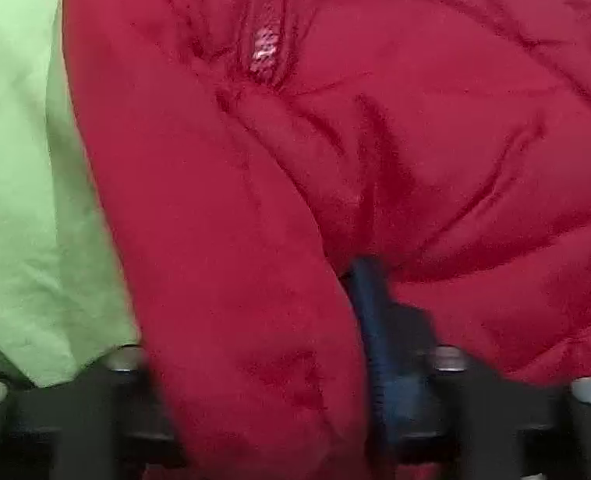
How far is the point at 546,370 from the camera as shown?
0.409 feet

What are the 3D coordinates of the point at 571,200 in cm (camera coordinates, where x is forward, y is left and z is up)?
(12.1, -7.8, 0.8)

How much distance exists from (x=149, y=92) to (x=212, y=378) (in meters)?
0.056

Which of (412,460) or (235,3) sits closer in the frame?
(412,460)

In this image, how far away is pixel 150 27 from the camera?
0.095 metres

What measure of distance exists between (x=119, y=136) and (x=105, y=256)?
0.155 ft

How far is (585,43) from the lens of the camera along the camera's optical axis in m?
0.156

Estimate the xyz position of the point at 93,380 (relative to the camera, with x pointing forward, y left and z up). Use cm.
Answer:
(7.8, 3.5, -2.6)

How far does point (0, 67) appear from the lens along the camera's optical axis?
0.396 ft

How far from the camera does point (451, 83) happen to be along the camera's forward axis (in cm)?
12.0

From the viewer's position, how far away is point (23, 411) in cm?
7.0

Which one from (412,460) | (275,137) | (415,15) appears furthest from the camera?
(415,15)

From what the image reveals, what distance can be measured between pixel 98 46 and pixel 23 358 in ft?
0.270

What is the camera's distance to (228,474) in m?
0.075

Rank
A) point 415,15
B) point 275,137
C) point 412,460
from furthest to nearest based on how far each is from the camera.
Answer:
1. point 415,15
2. point 275,137
3. point 412,460

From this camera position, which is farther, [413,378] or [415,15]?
[415,15]

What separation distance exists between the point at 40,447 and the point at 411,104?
108 mm

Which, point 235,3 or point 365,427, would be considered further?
point 235,3

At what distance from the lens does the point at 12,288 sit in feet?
0.370

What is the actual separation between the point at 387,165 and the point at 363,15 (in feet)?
0.159

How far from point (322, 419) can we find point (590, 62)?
0.164 metres

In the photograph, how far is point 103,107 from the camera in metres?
0.089

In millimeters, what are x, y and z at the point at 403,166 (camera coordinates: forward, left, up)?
(107, -25, 16)
